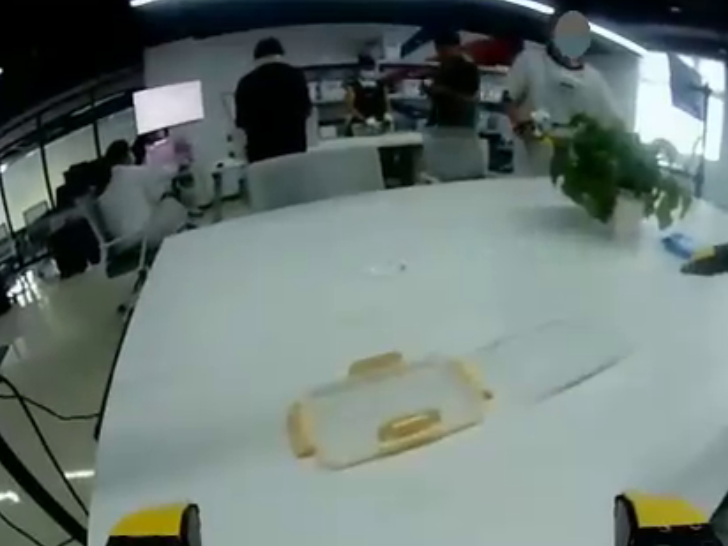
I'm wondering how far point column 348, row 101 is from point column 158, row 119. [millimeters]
Around 2341 mm.
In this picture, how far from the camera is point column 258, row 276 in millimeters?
Around 683 mm.
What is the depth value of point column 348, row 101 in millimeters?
Around 4124 mm.
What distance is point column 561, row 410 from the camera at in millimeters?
Around 324 mm.
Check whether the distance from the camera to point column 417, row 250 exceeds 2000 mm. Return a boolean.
False
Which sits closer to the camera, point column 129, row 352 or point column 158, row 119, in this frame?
Point column 129, row 352.
